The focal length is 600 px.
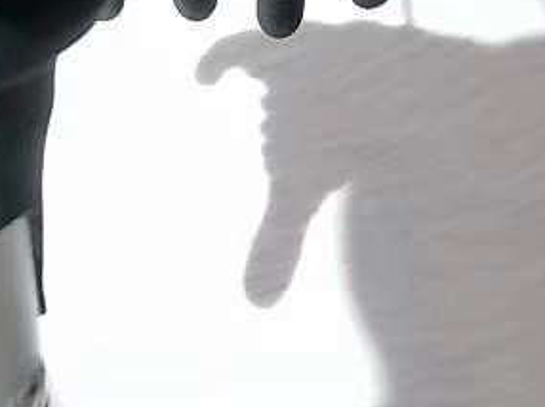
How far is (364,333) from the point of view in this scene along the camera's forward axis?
277 mm

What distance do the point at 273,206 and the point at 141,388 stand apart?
100 millimetres

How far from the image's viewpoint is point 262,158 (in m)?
0.281

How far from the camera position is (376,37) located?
29.4cm

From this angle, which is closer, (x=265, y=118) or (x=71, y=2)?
(x=71, y=2)

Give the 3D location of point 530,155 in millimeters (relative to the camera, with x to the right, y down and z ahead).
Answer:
(119, -23, 296)

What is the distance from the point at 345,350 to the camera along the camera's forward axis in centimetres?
27.5

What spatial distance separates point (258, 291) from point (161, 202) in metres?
0.060

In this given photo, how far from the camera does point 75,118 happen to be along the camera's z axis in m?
0.273

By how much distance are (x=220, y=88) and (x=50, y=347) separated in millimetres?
141

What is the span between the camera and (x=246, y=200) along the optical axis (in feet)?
0.911

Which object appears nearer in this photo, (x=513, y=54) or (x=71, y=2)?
(x=71, y=2)

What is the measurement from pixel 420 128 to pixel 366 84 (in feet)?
0.106

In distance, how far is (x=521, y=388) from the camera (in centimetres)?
28.3

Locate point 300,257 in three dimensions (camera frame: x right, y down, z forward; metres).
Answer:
(0.012, 0.024, 0.278)

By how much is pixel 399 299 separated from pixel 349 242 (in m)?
0.033

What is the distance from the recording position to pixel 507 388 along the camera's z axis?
0.282 m

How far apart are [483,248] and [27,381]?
9.69 inches

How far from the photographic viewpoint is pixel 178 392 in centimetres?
26.5

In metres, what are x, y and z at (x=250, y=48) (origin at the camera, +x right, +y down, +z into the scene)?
(-0.011, -0.075, 0.286)
